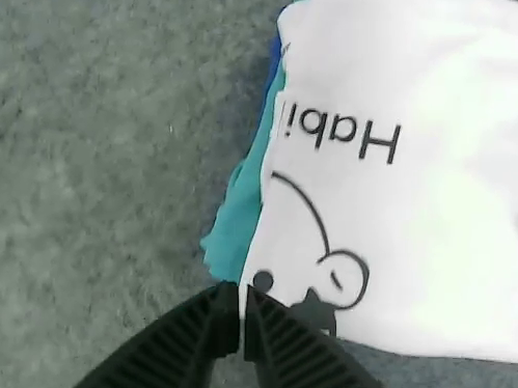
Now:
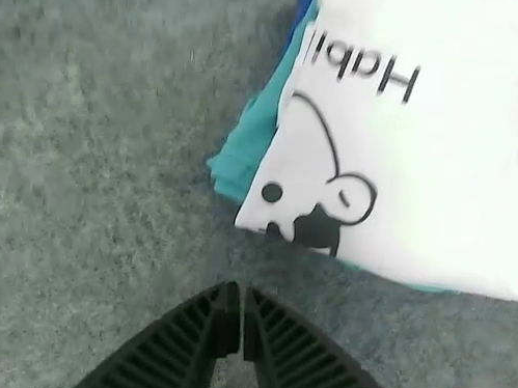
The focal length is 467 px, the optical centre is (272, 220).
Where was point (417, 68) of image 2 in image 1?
[398, 126]
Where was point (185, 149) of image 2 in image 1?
[179, 224]
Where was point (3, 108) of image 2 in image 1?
[2, 215]
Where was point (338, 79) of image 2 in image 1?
[316, 149]
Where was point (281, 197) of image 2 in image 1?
[273, 286]
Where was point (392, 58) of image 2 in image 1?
[370, 120]
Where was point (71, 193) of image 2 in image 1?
[78, 286]
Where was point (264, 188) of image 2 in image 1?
[255, 277]
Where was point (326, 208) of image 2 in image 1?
[319, 292]
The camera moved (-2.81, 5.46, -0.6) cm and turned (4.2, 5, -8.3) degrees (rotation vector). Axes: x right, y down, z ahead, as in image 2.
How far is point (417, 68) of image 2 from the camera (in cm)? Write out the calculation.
In image 1: (398, 126)
Lens distortion: small
Without the rotation = (398, 126) rotated by (-4.2, -5, 8.3) degrees = (364, 178)
Shift in y = 178 − 68 = 110 px
Pixels from centre = 178 − 220 = -42 px
Depth = (focal length × move down − pixels from centre × move ahead) / shift = (467 × 5.46 − (-42) × (-0.6)) / 110 = (2549.82 − 25.2) / 110 = 2524.62 / 110 = 23.0 cm
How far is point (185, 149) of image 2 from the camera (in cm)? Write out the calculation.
In image 1: (179, 224)
Lens distortion: small
Without the rotation = (179, 224) rotated by (-4.2, -5, 8.3) degrees = (134, 242)
Shift in y = 242 − 149 = 93 px
Pixels from centre = 242 − 220 = 22 px
Depth = (focal length × move down − pixels from centre × move ahead) / shift = (467 × 5.46 − 22 × (-0.6)) / 93 = (2549.82 − (-13.2)) / 93 = 2563.02 / 93 = 27.6 cm
